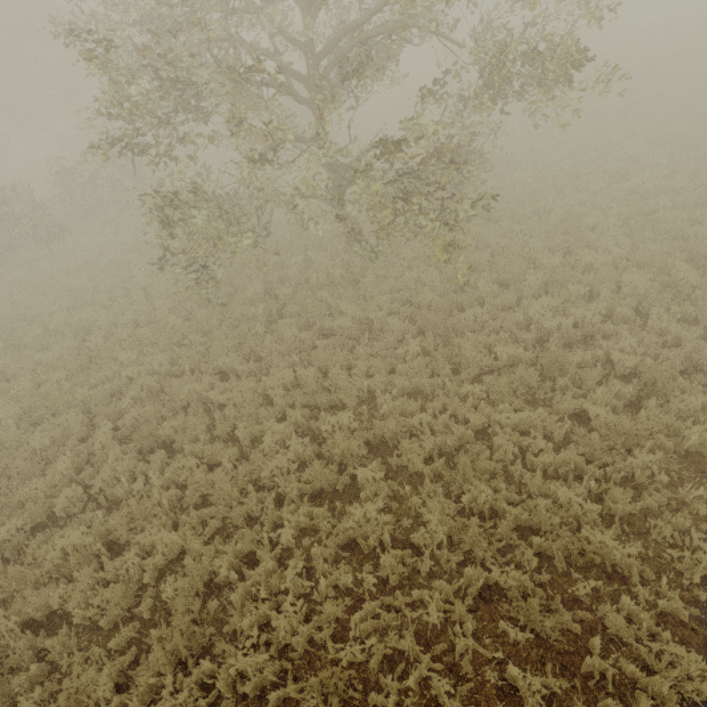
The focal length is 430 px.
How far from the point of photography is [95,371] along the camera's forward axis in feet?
35.9

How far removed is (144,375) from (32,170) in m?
33.7

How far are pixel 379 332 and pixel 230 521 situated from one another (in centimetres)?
529

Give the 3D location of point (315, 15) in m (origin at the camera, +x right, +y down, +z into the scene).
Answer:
(-0.86, -7.69, 9.21)

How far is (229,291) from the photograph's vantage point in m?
12.8

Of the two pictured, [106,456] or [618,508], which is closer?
[618,508]

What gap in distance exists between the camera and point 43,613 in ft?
21.7

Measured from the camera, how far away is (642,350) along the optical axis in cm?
818

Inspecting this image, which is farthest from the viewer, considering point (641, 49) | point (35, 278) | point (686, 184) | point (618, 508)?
point (641, 49)

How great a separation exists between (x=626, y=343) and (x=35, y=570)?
10.9 m

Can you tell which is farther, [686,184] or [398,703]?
[686,184]

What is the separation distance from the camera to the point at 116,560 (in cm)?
679

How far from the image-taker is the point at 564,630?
17.9 ft

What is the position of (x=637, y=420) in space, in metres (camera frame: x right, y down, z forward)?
(4.68, 1.09, 7.15)

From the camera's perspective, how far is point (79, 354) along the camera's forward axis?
39.3 ft

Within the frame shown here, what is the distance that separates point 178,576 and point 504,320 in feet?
25.2

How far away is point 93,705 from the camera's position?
5371mm

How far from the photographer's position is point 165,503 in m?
7.45

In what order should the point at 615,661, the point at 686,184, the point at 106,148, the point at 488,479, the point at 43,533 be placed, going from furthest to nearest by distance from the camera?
the point at 686,184 > the point at 106,148 > the point at 43,533 > the point at 488,479 > the point at 615,661

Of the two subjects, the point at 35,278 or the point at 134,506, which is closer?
the point at 134,506

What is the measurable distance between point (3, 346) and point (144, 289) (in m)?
4.17

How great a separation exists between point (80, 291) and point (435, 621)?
1378cm
